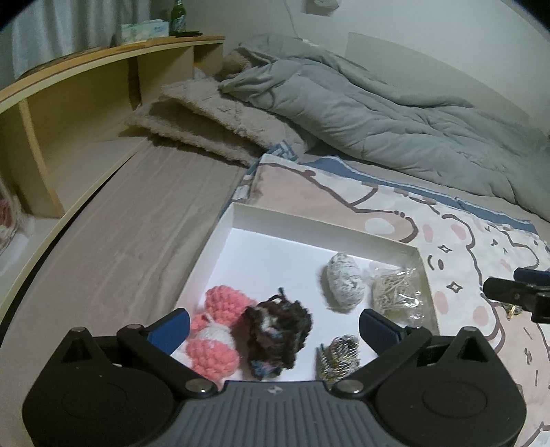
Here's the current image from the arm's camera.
Depth reading at the surface at <389, 338>?
Answer:
Looks like 10.7 centimeters.
20 centimeters: is the shallow white cardboard box at <319, 225> farther than that from the camera?
Answer:
Yep
Camera-wise, the surface at <150, 111> or the surface at <365, 238>, which is closer?
Answer:
The surface at <365, 238>, I think.
Which one's nearer, the surface at <336, 218> or the surface at <237, 206>?
Answer:
The surface at <237, 206> is the nearer one.
Where along the depth axis is the surface at <141, 163>, counting from the camera?
Answer:
Approximately 54.9 centimeters.
So how far away from us is the surface at <188, 112> in this picture?
Answer:
Close to 58.2 centimeters.
How much distance lies between the shallow white cardboard box at <319, 225> and the surface at <336, 218>, point to point?
Answer:
10.6 centimeters
